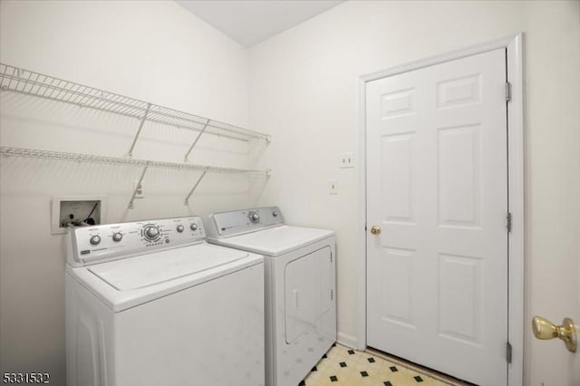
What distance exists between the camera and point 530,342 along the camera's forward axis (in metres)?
1.37

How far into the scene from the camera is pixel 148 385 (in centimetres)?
90

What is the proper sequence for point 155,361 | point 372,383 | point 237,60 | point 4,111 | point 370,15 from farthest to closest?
point 237,60 > point 370,15 > point 372,383 > point 4,111 > point 155,361

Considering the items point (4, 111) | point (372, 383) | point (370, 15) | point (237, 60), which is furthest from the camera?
point (237, 60)

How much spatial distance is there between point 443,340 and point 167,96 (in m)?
2.63

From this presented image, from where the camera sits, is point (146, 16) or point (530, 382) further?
point (146, 16)

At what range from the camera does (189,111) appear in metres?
2.08

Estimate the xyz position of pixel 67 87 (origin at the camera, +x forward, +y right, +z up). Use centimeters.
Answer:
(144, -130, 62)

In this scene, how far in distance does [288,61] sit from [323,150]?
38.3 inches

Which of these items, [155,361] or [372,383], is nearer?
[155,361]

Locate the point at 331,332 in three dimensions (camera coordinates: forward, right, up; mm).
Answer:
(1955, 326, -1099)

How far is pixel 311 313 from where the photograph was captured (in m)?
1.71

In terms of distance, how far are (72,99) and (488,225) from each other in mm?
2604

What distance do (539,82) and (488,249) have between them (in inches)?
37.3

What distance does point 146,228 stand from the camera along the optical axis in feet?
4.82

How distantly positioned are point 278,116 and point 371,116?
36.1 inches

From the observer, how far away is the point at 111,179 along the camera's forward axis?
163 centimetres

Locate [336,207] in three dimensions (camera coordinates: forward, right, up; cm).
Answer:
(207, 39, -12)

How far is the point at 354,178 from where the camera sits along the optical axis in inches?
77.3

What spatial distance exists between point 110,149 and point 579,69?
2225 millimetres

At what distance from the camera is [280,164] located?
7.94 ft

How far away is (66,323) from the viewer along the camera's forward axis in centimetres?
124

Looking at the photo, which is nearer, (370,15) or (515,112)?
(515,112)
